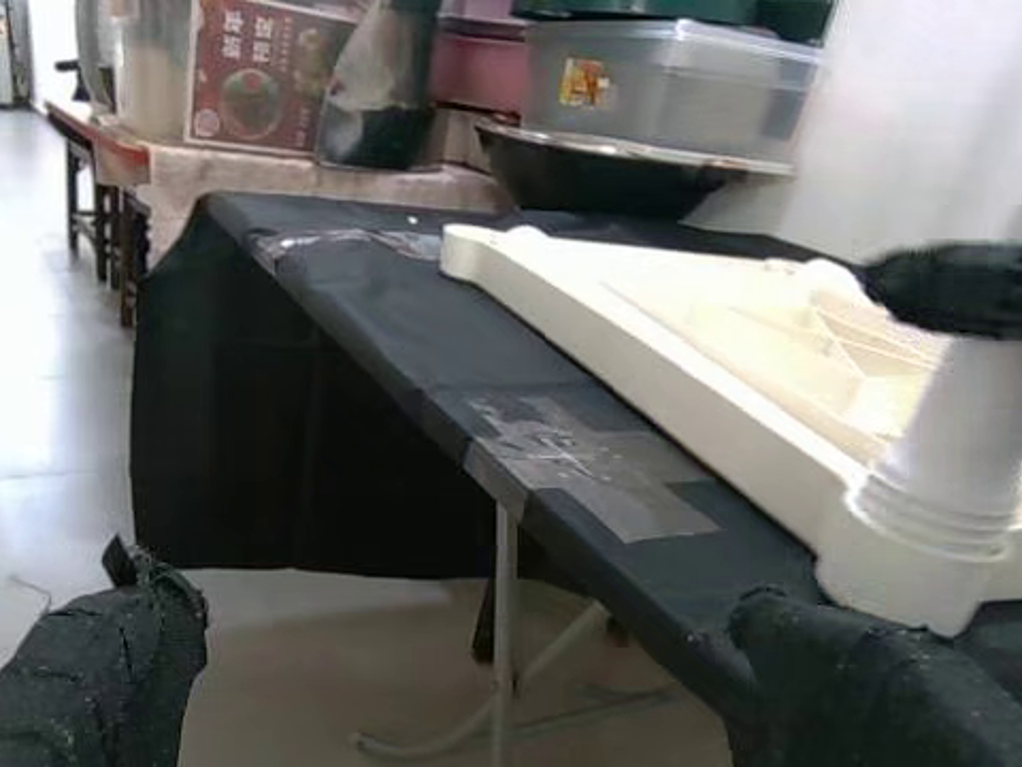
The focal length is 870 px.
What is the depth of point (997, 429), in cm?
27.7
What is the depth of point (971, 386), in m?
0.275
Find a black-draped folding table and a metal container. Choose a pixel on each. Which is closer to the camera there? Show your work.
Black-draped folding table: at (367, 341), depth ≈ 57.2 cm
Metal container: at (667, 88), depth ≈ 108.4 cm
Compare the depths: 57.2 < 108.4
Closer to the camera: black-draped folding table
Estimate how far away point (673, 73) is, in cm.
107.2
